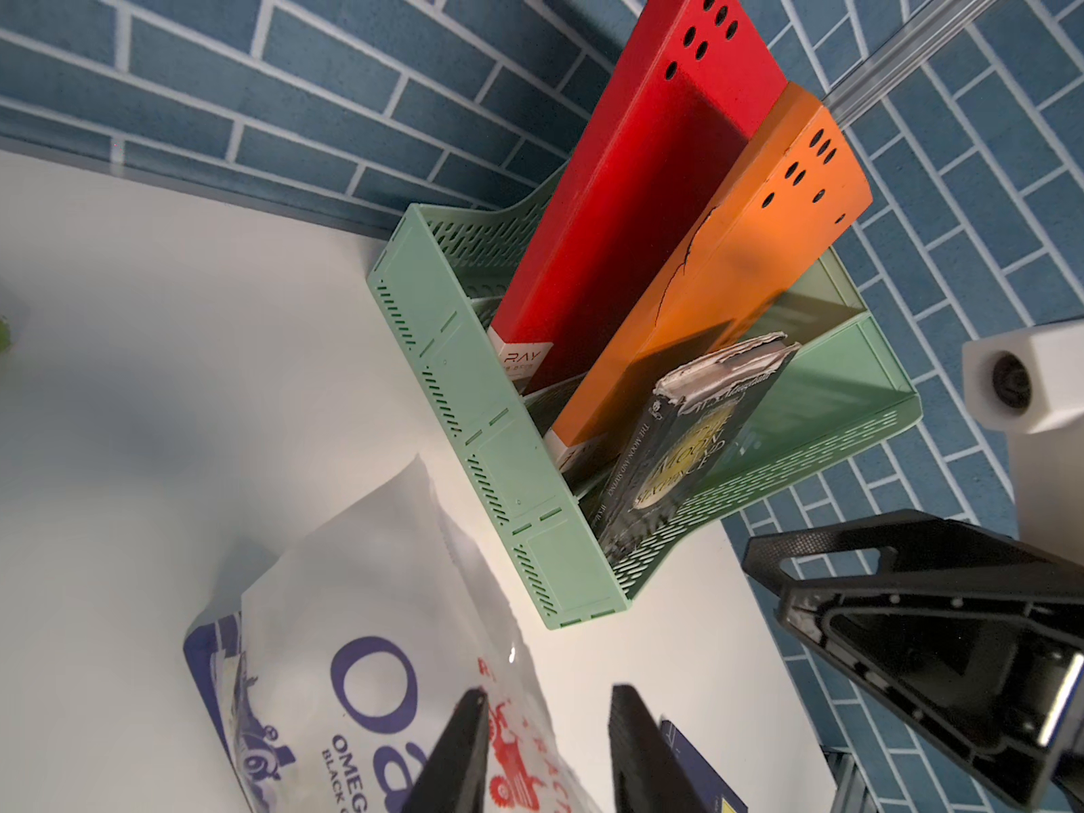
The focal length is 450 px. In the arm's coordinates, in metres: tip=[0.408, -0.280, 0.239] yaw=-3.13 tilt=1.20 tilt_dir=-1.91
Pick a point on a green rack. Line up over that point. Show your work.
Green rack: pixel (842, 399)
Where the gripper would land: (265, 739)
Error right in the image ≈ 0.358 m
Error up in the image ≈ 0.256 m
Image right, in the arm's axes = (cos(yaw), sin(yaw)) = (cos(-3.13), sin(-3.13)) = (-1.000, -0.012)
Image up, in the arm's axes = (-sin(yaw), cos(yaw)) = (0.012, -1.000)
Move = error right × image right + error up × image up = 0.358 × (-1.000, -0.012) + 0.256 × (0.012, -1.000) = (-0.355, -0.260) m
Goal = tip + move = (0.408, -0.280) + (-0.355, -0.260) = (0.053, -0.540) m
Length of the move = √((-0.355)² + (-0.260)²) = 0.440 m
Lined up before moving (within 0.02 m)? 0.440 ≥ 0.02, so no
